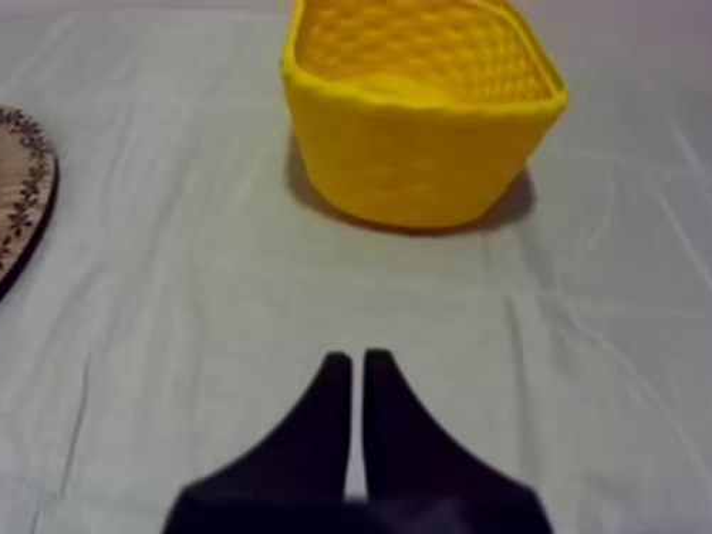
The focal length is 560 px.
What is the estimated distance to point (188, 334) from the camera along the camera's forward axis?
0.300m

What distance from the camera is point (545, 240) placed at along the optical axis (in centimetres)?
37.9

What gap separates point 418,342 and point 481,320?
0.044m

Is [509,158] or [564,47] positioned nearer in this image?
[509,158]

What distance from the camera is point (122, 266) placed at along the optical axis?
0.327m

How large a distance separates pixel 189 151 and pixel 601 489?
363 mm

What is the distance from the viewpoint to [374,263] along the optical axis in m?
0.349

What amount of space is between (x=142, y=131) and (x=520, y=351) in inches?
13.04

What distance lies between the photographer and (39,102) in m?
0.438

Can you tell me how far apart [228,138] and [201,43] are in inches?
6.86

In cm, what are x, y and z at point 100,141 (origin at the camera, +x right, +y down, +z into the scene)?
(-20.8, -10.2, 40.6)

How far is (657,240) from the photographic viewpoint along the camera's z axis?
0.394 m

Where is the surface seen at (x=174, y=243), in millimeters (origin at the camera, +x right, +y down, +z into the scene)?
(-117, -15, 343)

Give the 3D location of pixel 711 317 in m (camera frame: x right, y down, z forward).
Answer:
(0.263, 0.037, 0.347)

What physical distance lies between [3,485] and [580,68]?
2.169 ft

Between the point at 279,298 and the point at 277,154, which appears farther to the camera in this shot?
the point at 277,154

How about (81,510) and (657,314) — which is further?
(657,314)

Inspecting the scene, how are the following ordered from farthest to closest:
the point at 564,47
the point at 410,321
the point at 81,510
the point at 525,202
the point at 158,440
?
the point at 564,47 → the point at 525,202 → the point at 410,321 → the point at 158,440 → the point at 81,510

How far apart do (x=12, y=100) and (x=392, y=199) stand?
15.20 inches

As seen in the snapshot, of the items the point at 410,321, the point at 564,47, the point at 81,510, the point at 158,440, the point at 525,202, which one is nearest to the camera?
the point at 81,510

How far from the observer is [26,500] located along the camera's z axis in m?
0.223

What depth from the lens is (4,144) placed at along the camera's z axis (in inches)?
15.20

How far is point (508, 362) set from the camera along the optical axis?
0.309 metres
